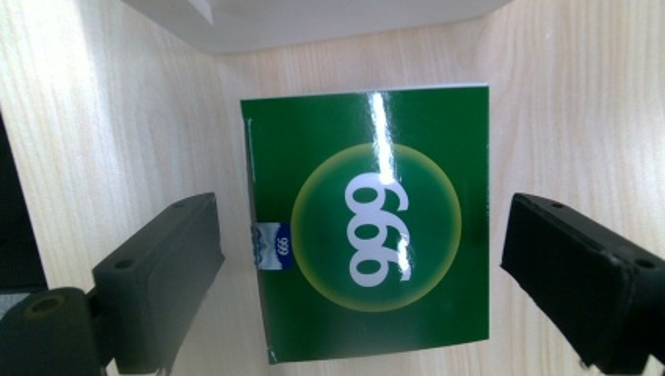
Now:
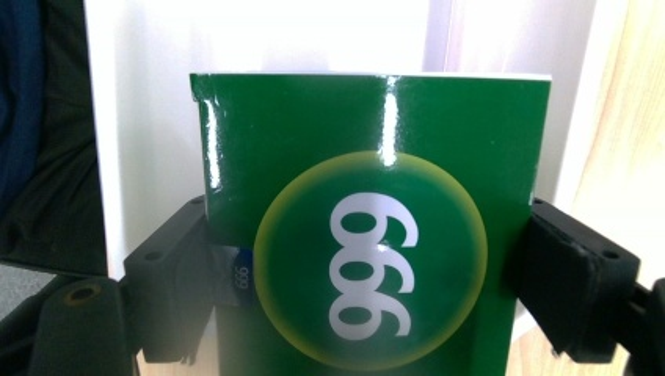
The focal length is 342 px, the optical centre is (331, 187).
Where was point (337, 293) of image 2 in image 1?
moved
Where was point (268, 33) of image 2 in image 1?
out of view
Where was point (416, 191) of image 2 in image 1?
moved
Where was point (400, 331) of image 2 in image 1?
moved
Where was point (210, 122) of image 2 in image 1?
moved
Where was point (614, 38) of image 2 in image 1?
out of view
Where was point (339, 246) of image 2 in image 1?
moved
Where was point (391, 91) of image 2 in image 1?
moved
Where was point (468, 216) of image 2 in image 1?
moved
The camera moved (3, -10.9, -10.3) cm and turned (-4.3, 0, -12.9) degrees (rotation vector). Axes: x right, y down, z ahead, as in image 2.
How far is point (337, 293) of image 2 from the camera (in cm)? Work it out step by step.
Match in image 1: it moved, so can't triangulate
Estimated depth ≈ 7.9 cm
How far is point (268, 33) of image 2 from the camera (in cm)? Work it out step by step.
Match in image 1: out of view, so can't triangulate
Estimated depth ≈ 23.8 cm
